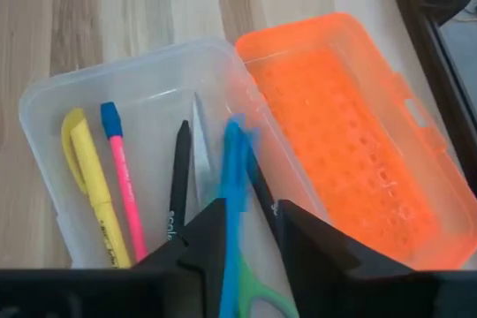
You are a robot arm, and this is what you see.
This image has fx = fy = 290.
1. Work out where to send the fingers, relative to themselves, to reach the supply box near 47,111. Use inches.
Left: 4.3 inches, up: 1.0 inches, forward: 2.4 inches
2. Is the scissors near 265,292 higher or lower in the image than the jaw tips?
Lower
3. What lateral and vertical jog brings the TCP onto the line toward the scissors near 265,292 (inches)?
Right: 0.5 inches, down: 3.1 inches
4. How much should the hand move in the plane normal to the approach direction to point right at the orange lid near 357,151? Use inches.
Right: 3.9 inches, down: 0.9 inches
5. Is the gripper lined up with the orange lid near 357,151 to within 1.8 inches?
No
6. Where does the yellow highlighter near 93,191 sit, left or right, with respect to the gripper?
Left
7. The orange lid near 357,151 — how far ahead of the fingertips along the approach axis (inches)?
5.3 inches
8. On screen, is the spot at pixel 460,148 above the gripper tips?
Yes
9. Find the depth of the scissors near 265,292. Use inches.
6.8 inches
